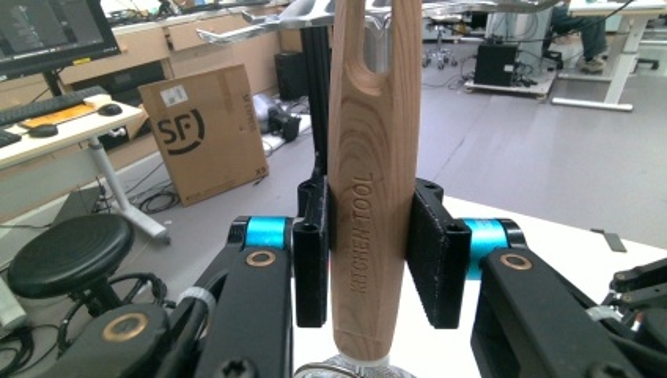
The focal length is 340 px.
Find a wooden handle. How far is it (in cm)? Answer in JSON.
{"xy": [373, 106], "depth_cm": 8.3}
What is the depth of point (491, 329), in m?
0.071
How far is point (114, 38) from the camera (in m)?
1.482
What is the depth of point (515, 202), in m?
1.695
